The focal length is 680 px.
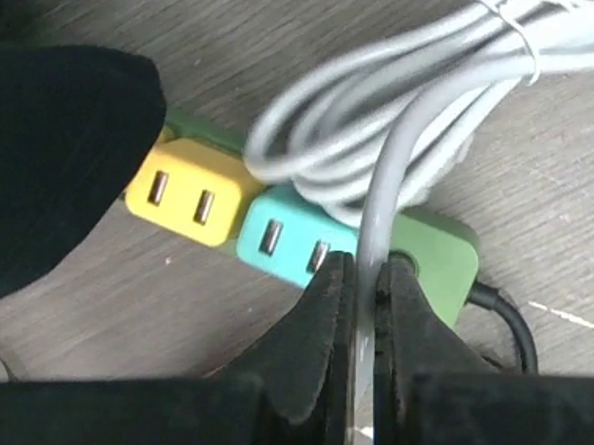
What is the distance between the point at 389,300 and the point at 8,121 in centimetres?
8.6

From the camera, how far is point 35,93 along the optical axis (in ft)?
0.483

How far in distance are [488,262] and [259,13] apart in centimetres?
15.1

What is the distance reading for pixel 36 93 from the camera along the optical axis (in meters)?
0.148

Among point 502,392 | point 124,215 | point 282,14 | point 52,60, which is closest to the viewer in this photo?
point 502,392

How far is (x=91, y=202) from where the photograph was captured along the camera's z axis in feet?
0.547

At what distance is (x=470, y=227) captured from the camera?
11.66 inches

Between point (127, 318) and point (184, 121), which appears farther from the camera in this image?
point (127, 318)

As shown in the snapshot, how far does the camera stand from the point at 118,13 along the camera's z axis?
0.316 m

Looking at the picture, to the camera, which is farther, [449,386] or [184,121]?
[184,121]

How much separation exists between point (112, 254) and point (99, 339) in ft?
0.144

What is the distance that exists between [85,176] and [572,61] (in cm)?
16.1

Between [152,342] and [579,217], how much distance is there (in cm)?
21.0

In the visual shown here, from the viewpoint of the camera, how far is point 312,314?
0.343ft

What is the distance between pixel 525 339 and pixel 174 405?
0.272 metres

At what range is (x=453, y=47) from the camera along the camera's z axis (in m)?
0.231

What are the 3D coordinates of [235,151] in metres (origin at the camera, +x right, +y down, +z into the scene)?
(-0.025, -0.030, 0.286)

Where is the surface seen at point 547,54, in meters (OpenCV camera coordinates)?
(0.085, -0.057, 0.218)

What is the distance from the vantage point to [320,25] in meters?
0.295

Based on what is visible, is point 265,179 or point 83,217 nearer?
point 83,217

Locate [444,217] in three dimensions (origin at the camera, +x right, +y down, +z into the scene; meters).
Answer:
(0.065, -0.003, 0.292)

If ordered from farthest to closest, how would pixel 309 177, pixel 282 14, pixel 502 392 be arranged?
pixel 282 14 > pixel 309 177 > pixel 502 392

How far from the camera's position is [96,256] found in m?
0.341
